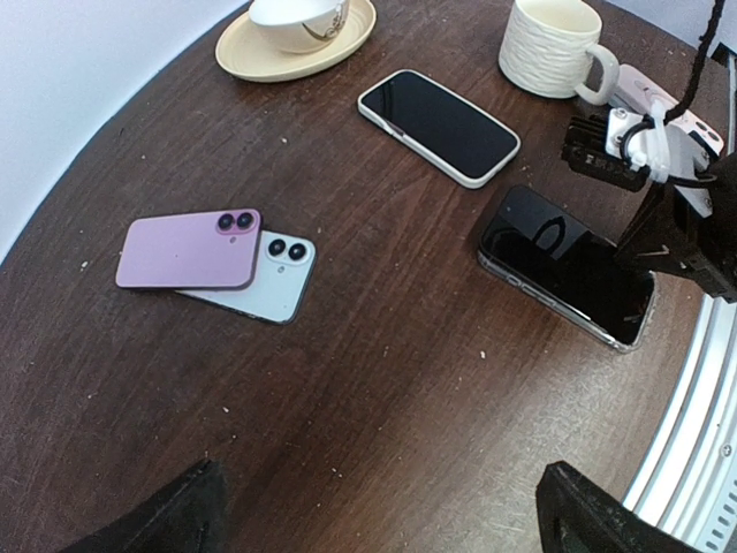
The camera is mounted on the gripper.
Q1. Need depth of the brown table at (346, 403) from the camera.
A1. 26.5 cm

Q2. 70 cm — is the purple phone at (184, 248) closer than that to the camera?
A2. yes

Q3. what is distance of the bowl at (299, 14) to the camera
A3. 32.8 cm

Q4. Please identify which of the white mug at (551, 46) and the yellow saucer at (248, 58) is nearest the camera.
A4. the white mug

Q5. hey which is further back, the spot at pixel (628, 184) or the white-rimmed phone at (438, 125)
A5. the white-rimmed phone at (438, 125)

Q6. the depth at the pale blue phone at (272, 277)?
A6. 29.5 cm

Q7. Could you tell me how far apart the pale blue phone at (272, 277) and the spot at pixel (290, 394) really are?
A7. 9.1 cm

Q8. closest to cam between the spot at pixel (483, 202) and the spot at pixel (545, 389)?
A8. the spot at pixel (545, 389)

